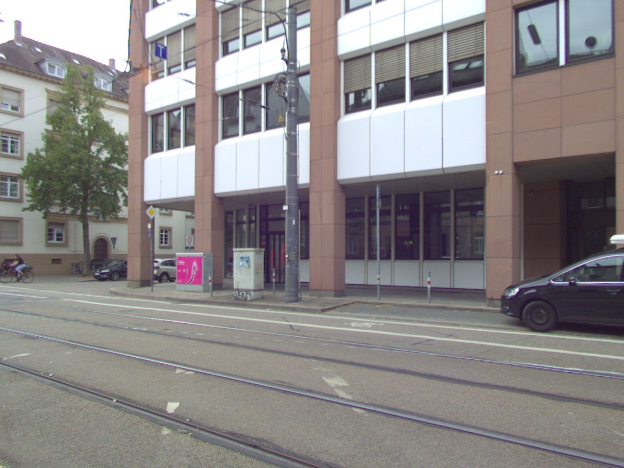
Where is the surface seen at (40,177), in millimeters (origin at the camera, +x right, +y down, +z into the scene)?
(-18062, -3665, 33316)

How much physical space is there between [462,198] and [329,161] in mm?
8455

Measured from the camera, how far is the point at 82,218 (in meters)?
35.9

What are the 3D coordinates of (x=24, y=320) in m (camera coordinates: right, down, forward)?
(-6.83, 1.99, 11.80)

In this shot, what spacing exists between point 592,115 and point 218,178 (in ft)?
43.2

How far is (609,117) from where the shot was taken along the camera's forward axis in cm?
1229

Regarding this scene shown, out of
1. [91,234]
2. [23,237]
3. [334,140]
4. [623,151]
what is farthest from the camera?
[91,234]

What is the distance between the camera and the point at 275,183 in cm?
1858

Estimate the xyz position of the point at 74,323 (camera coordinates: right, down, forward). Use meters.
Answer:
(-5.47, 1.99, 11.49)

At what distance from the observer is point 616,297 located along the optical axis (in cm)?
994

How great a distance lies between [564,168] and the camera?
561 inches

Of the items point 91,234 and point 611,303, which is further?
point 91,234

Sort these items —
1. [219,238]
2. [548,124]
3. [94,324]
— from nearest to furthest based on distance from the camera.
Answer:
[94,324] → [548,124] → [219,238]

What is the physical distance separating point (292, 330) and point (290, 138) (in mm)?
7324

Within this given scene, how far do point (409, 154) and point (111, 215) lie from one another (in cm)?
2927

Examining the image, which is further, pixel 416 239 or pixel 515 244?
pixel 416 239

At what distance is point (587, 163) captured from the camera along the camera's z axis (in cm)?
1354

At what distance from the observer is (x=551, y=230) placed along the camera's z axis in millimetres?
16675

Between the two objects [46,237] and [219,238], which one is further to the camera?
[46,237]

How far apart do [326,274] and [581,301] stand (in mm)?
8249

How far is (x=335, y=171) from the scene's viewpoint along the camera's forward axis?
16.9m

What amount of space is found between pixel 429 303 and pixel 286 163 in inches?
278

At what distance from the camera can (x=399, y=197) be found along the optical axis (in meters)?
20.4
